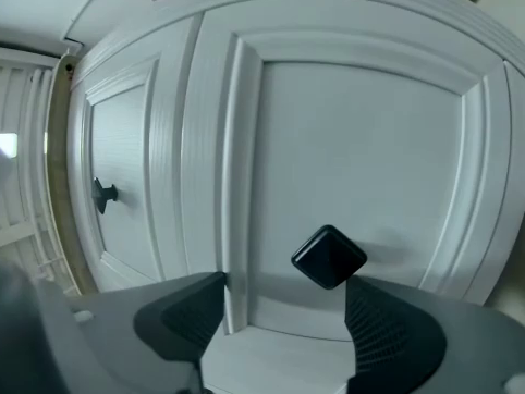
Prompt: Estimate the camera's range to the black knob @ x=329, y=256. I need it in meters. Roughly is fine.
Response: 0.08 meters

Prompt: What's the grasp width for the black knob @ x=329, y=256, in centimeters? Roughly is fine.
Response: 3 centimeters

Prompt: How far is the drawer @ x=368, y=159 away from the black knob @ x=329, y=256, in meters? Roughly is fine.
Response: 0.05 meters

